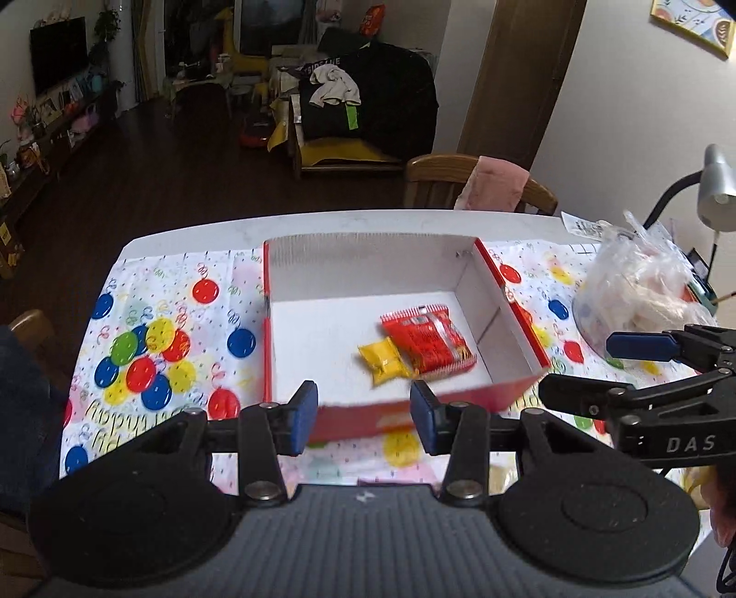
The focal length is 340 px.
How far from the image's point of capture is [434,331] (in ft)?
1.394

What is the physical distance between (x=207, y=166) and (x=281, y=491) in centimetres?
251.3

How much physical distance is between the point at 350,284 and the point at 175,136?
295.4 centimetres

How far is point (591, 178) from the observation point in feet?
3.036

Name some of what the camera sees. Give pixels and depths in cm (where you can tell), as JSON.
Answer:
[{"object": "pink cloth", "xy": [492, 189], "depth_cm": 86.2}, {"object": "red snack packet", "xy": [426, 341], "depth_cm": 41.3}, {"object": "desk lamp", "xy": [713, 193]}, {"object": "sleeve", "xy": [23, 414]}, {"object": "red-sided cardboard box", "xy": [515, 393], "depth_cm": 34.2}, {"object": "small yellow packet", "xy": [382, 364], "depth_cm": 39.6}]

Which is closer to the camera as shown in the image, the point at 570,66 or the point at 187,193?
the point at 570,66

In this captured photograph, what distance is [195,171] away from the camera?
2.026m

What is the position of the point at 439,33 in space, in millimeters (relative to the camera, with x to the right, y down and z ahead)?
(456, -1650, 1560)

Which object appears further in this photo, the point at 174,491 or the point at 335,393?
the point at 335,393

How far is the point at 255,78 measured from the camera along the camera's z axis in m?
3.424

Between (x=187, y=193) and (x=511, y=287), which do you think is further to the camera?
(x=187, y=193)

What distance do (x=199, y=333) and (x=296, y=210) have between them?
4.979ft

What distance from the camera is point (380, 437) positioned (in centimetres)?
35.8

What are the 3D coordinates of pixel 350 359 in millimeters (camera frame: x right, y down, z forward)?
(-16, 65, 421)

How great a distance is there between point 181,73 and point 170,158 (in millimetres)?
1108

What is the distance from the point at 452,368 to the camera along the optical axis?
1.325 feet

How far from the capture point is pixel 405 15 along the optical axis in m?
1.861

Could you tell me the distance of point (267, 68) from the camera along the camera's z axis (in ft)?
11.010
